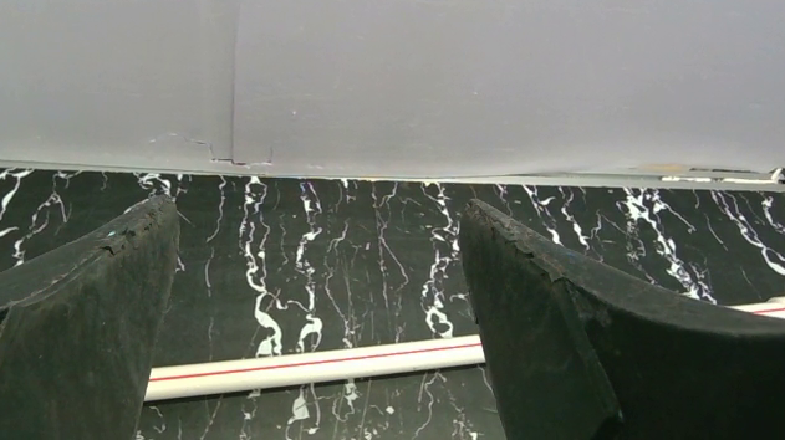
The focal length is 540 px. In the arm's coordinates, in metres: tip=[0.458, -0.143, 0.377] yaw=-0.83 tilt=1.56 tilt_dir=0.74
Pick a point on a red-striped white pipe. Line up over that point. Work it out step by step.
Red-striped white pipe: pixel (326, 366)
Going straight down, the gripper lands: below the picture
Gap right in the picture ≈ 0.050 m
Gap up in the picture ≈ 0.068 m
Picture right, in the arm's axes = (cos(yaw), sin(yaw)) = (cos(-0.83), sin(-0.83)) = (0.675, -0.738)
Picture up, in the arm's axes = (-sin(yaw), cos(yaw)) = (0.738, 0.675)
Move = gap right × picture right + gap up × picture up = 0.050 × (0.675, -0.738) + 0.068 × (0.738, 0.675) = (0.084, 0.009) m
Target = tip + move = (0.458, -0.143) + (0.084, 0.009) = (0.542, -0.134) m
Length of the move = √(0.084² + 0.009²) = 0.084 m
Lined up already (within 0.02 m)? 0.084 ≥ 0.02, so no
